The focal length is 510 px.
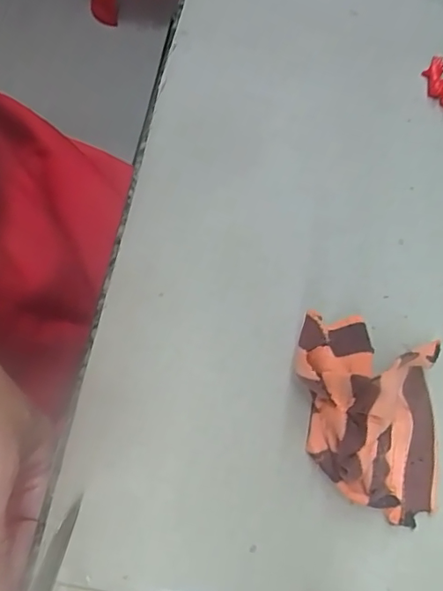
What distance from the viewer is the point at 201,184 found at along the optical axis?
265 mm

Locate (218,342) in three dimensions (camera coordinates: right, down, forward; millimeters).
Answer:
(-1, 21, 232)

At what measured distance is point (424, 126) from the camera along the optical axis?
0.876 ft

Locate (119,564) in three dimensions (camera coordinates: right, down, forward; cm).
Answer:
(-4.1, 10.8, 20.4)

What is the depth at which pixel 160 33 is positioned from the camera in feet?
3.704

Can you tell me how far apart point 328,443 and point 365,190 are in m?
0.129

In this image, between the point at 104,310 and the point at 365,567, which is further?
the point at 104,310

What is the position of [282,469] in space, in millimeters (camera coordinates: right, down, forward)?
(26, 73, 214)

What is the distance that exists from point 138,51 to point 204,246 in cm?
114.0

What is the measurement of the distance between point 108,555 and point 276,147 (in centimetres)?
21.0

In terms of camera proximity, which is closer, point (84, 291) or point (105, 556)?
point (105, 556)

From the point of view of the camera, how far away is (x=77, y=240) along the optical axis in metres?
0.359

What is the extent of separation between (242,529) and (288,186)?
0.546 feet

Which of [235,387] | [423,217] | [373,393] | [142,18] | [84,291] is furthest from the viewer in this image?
[142,18]

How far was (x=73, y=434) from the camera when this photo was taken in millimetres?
217

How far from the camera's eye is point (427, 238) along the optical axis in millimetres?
247

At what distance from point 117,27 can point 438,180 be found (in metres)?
1.154

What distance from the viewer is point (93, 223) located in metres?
0.364

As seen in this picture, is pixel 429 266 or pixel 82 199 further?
pixel 82 199

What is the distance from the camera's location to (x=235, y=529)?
0.207 m

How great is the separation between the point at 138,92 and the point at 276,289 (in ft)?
4.109

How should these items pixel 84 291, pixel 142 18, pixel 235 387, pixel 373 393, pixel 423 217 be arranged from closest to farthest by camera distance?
pixel 373 393, pixel 235 387, pixel 423 217, pixel 84 291, pixel 142 18

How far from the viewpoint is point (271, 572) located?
0.202m
